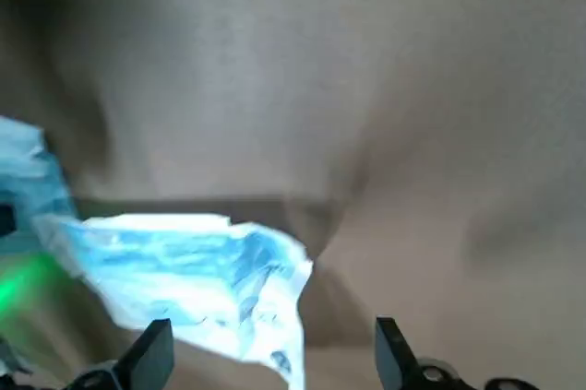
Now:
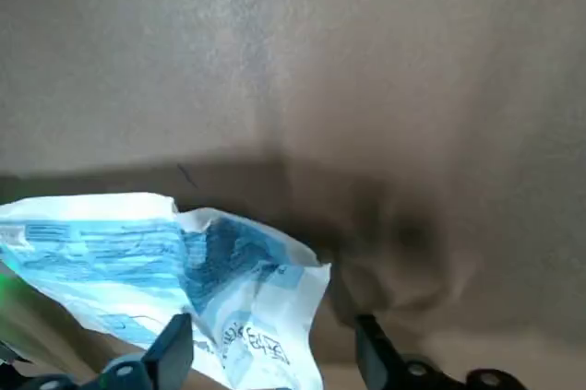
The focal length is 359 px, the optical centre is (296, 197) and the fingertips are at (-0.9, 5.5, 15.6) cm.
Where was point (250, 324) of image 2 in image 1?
[258, 305]
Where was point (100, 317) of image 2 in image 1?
[147, 305]
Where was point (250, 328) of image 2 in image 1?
[257, 308]
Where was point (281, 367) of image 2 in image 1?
[277, 332]
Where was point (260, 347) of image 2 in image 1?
[263, 321]
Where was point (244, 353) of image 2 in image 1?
[251, 328]
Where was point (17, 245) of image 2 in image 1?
[107, 246]
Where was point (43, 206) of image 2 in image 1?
[133, 220]
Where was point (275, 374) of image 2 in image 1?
[271, 338]
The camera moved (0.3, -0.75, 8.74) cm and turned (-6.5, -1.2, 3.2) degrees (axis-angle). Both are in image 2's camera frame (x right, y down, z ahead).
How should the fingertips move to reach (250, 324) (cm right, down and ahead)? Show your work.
Match in image 1: (258, 305)
Lens distortion: small
Corrected for the turn = (258, 305) rotated by (6.5, 1.2, -3.2) degrees = (271, 263)
Disparity in y = 263 − 324 = -61 px
Pixels from centre = 263 − 197 = 66 px
Depth = (focal length × move down − pixels from centre × move ahead) ÷ disparity = (359 × (-0.75) − 66 × 8.74) ÷ (-61) = (-269.25 − 576.84) ÷ (-61) = -846.09 ÷ (-61) = 13.9 cm
Right of the camera = (x − centre x) × depth ÷ focal length = (250 − 296) × 13.9 ÷ 359 = -1.8 cm
Down from the camera = (y − centre y) × depth ÷ focal length = (324 − 197) × 13.9 ÷ 359 = 4.9 cm
From the fingertips = (right, down, depth) − fingertips = (-1.8, 4.9, 13.9) − (-0.9, 5.5, 15.6) = (-0.9, -0.6, -1.7) cm
Between the fingers? yes
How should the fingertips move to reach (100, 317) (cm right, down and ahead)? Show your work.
Match in image 1: (147, 305)
Lens distortion: small
Corrected for the turn = (147, 305) rotated by (6.5, 1.2, -3.2) degrees = (165, 269)
Disparity in x = 165 − 100 = 65 px
Pixels from centre = 165 − 296 = -131 px
Depth = (focal length × move right − pixels from centre × move ahead) ÷ disparity = (359 × 0.3 − (-131) × 8.74) ÷ 65 = (107.7 − (-1144.94)) ÷ 65 = 1252.64 ÷ 65 = 19.3 cm
Right of the camera = (x − centre x) × depth ÷ focal length = (100 − 296) × 19.3 ÷ 359 = -10.5 cm
Down from the camera = (y − centre y) × depth ÷ focal length = (317 − 197) × 19.3 ÷ 359 = 6.5 cm
From the fingertips = (right, down, depth) − fingertips = (-10.5, 6.5, 19.3) − (-0.9, 5.5, 15.6) = (-9.6, 1.0, 3.7) cm
Between the fingers? no
